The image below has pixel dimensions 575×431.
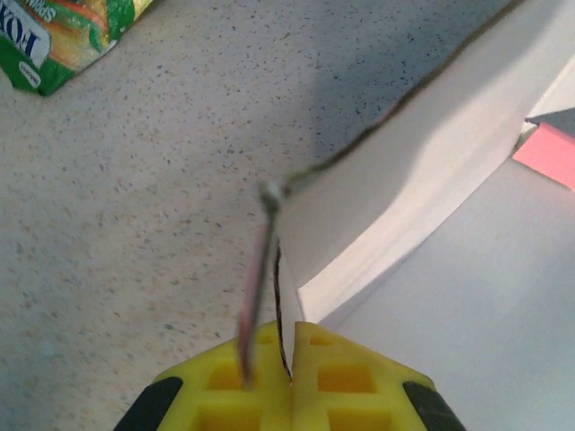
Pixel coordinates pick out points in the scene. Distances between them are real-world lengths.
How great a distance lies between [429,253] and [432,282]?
0.059 ft

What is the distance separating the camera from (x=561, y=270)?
20.7 cm

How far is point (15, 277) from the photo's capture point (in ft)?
0.727

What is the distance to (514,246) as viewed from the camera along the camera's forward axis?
0.214 m

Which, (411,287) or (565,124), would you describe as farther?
(565,124)

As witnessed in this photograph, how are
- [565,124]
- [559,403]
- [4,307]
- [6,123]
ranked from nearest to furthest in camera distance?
[559,403] → [4,307] → [565,124] → [6,123]

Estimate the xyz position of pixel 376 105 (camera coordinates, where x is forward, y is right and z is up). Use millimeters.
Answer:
(260, 67, 82)

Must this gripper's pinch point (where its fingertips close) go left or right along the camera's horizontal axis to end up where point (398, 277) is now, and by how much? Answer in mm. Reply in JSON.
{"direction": "right", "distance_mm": 66}

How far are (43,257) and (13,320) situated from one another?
4.0 cm

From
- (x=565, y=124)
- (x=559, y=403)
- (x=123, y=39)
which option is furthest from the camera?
(x=123, y=39)

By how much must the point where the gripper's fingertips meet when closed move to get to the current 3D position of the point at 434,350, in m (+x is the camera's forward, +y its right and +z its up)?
(0.101, 0.081, -0.041)

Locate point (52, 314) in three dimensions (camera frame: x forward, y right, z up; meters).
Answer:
(0.211, -0.143, -0.061)

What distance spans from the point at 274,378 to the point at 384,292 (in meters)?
0.156

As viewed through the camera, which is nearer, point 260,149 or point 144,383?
point 144,383

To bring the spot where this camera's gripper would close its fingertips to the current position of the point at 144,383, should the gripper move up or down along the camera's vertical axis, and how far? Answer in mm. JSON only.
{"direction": "down", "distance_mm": 60}

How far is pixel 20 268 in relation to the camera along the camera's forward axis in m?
0.224

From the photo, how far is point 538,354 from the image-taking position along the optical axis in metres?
0.190

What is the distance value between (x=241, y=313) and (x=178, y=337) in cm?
3.9

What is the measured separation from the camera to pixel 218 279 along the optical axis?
0.215 meters

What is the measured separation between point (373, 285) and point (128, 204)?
0.555 ft

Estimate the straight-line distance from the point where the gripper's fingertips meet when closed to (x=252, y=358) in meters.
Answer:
0.024

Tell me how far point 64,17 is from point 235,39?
133 mm

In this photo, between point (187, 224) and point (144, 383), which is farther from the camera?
point (187, 224)

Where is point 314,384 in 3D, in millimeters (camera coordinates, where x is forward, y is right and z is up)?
(63, 5, -31)

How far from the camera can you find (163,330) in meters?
0.205

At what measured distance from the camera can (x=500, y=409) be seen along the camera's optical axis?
0.594 feet

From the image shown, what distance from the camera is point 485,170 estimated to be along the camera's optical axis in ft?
0.733
